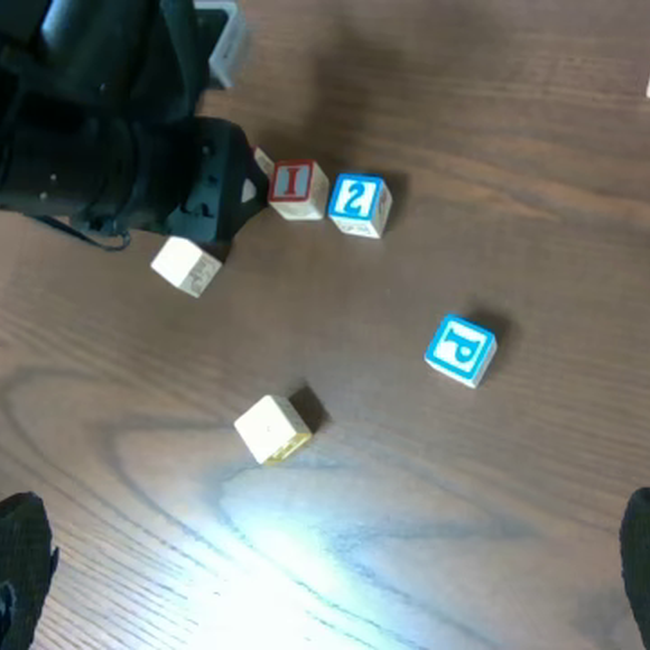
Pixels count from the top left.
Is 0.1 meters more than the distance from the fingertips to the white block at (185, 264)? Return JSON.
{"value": false}

